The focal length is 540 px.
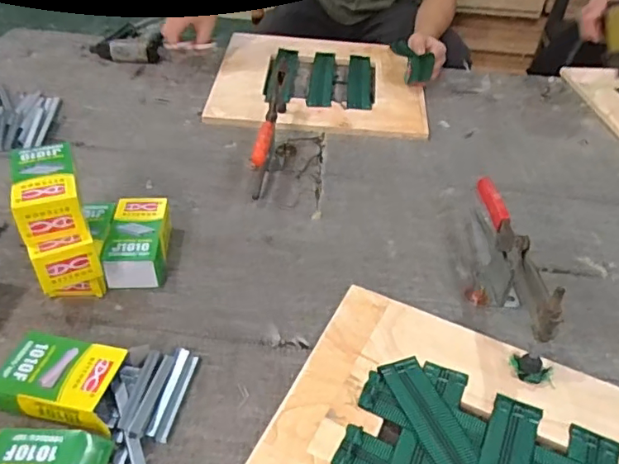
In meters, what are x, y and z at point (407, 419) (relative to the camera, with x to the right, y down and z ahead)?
(0.097, 0.185, 0.530)

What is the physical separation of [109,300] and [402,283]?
1.196 feet

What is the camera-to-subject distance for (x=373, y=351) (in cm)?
60.0

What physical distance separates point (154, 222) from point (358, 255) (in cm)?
27.4

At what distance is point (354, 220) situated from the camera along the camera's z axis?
80.0 cm

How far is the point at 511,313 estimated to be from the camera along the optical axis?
0.66 m

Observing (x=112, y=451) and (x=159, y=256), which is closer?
(x=112, y=451)

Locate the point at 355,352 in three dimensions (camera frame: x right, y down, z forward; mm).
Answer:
(51, 133, 596)

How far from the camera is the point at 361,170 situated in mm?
901

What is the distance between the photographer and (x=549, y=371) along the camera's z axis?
0.58 meters

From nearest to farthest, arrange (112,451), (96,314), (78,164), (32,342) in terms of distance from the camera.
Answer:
(112,451), (32,342), (96,314), (78,164)

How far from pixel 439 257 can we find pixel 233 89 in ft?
1.82

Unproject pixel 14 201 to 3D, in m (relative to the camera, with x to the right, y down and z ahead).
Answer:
(-0.301, -0.032, 0.563)

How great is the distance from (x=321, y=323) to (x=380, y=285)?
0.11 meters

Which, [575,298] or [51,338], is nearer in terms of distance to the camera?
[51,338]

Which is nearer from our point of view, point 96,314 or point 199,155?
point 96,314

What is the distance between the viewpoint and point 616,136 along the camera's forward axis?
101.0cm

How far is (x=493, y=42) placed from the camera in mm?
1942

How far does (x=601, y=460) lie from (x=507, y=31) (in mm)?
1738

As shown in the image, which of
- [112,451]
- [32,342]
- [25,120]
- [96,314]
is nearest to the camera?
[112,451]

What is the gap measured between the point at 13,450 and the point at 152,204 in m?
0.34

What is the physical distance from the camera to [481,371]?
0.58 meters

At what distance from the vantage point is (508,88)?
3.839 ft
